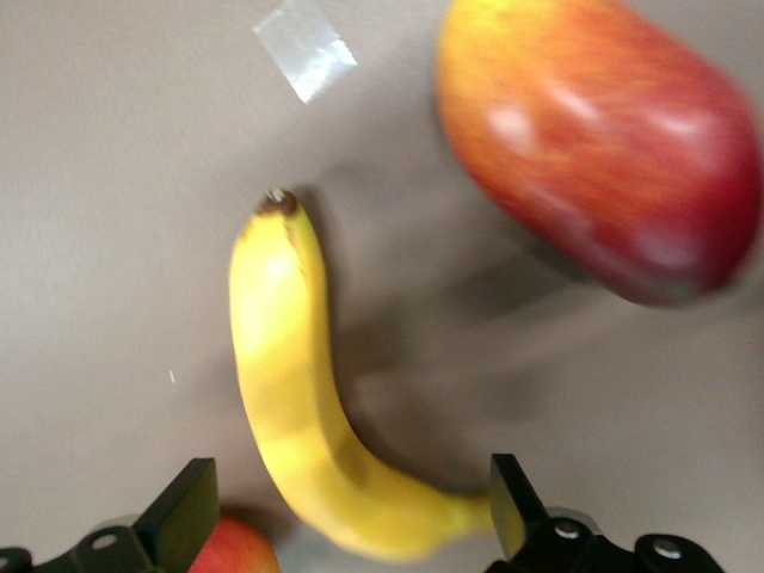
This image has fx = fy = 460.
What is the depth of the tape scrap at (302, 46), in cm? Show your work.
Physical size ≈ 2.4 cm
Endpoints: (275, 65), (332, 27)
Apparent size = √((332 - 275)² + (65 - 27)²) = 69 px
Distance from the camera = focal length × physical size / apparent size = 460 × 2.4 / 69 = 16.0 cm
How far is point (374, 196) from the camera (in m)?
0.18
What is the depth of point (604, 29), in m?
0.11
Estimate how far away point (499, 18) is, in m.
0.12
